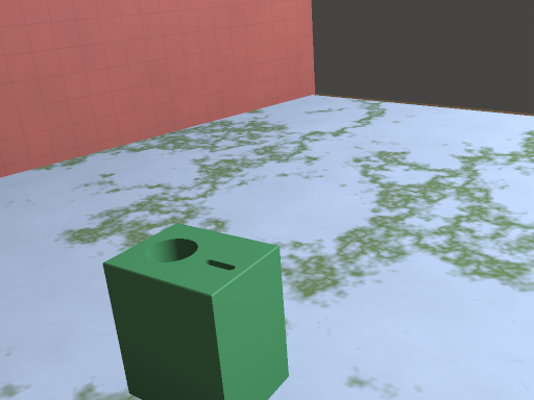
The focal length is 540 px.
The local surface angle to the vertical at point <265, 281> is 0 deg.
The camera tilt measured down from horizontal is 21 deg.
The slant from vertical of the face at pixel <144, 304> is 0 deg.
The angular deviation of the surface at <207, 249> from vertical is 90 deg.
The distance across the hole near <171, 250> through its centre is 2.6 centimeters.
